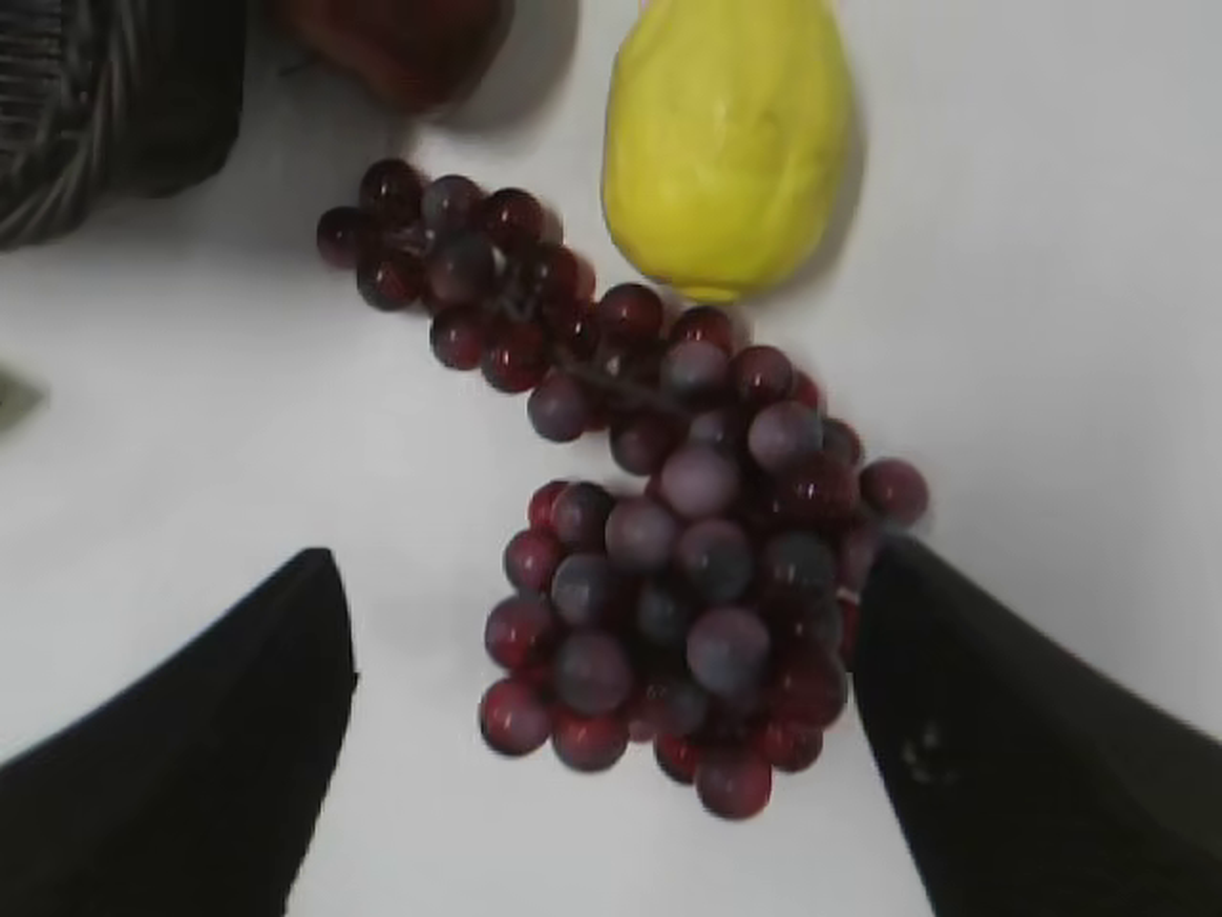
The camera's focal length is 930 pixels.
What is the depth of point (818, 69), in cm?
22.5
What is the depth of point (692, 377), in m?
0.244
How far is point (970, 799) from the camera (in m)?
0.089
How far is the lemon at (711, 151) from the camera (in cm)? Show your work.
Actual size: about 6.1 cm
Opposite edges: (604, 151), (848, 151)
Apparent size = 848 - 604 = 244 px
Distance from the camera = focal length * actual size / apparent size = 930 * 6.1 / 244 = 23.2 cm
